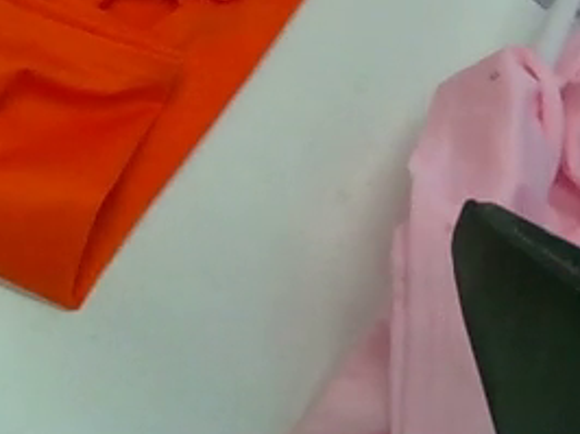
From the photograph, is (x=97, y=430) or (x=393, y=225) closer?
(x=97, y=430)

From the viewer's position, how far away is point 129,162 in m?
0.473

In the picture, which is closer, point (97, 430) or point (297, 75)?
point (97, 430)

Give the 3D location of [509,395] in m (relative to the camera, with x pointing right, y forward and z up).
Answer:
(0.031, 0.131, -0.025)

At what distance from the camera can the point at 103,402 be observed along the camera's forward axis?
44.2cm

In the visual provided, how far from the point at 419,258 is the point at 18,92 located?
0.223 m

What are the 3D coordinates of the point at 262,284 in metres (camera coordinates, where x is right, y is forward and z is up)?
(-0.016, 0.494, -0.037)

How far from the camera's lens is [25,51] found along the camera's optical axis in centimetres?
44.8

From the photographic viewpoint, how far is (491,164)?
0.444 meters

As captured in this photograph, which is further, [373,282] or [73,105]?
[373,282]

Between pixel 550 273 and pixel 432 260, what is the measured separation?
12.23 inches

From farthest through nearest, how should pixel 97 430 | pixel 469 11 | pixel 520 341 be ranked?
pixel 469 11 → pixel 97 430 → pixel 520 341

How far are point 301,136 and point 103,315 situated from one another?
0.537 feet

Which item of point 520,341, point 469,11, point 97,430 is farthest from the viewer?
point 469,11

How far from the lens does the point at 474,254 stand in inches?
5.67

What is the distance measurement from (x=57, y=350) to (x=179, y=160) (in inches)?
4.90

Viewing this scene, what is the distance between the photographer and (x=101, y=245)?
0.457m

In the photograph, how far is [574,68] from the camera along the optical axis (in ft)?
1.825

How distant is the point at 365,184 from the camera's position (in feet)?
1.764

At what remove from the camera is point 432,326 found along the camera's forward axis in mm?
420

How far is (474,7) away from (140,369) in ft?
1.140

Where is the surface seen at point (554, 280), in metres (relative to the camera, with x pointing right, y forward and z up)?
(0.032, 0.112, -0.007)

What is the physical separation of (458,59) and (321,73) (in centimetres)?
10.9
